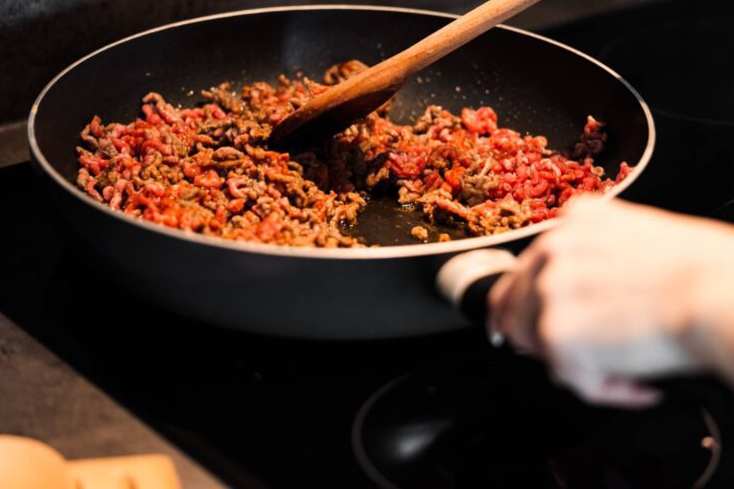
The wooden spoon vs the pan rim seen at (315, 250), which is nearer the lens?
When the wooden spoon and the pan rim seen at (315, 250) are compared by distance to the camera, the closer is the pan rim.

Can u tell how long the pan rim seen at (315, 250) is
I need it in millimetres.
The overall length of the pan rim seen at (315, 250) works out to 245 mm.

